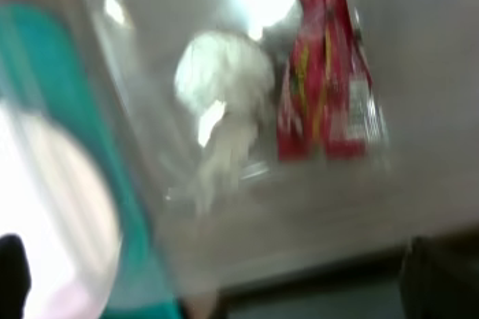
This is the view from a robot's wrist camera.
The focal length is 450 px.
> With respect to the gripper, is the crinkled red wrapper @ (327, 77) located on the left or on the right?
right
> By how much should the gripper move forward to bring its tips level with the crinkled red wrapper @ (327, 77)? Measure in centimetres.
14.8 centimetres
